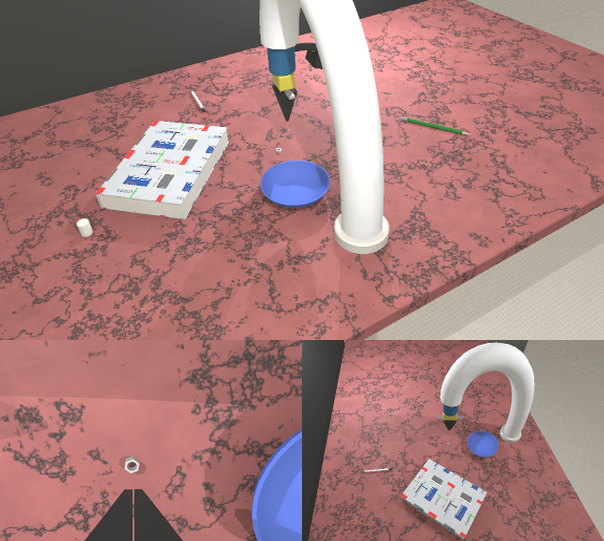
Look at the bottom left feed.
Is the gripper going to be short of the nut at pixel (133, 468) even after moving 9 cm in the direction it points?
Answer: No.
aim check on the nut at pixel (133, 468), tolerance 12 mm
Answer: No.
